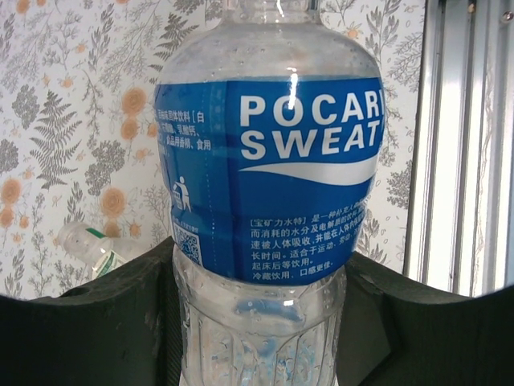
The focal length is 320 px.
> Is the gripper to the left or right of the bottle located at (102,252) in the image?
right
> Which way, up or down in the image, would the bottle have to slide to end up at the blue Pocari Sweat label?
up
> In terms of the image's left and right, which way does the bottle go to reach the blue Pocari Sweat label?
right
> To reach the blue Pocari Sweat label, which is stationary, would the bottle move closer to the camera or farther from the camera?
closer
